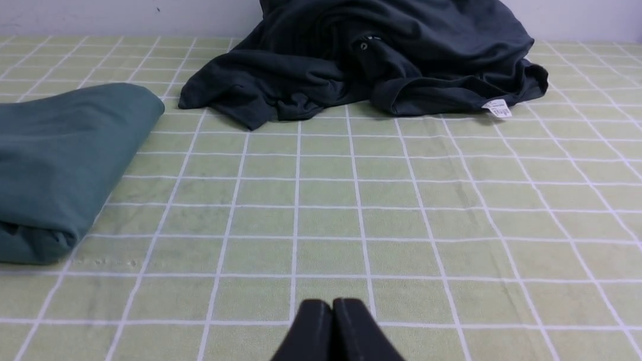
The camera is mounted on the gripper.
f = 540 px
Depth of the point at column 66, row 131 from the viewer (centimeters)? 41.2 centimeters
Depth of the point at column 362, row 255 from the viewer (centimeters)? 35.8 centimeters
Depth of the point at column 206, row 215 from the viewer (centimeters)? 38.9 centimeters
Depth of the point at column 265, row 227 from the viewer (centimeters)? 38.0 centimeters
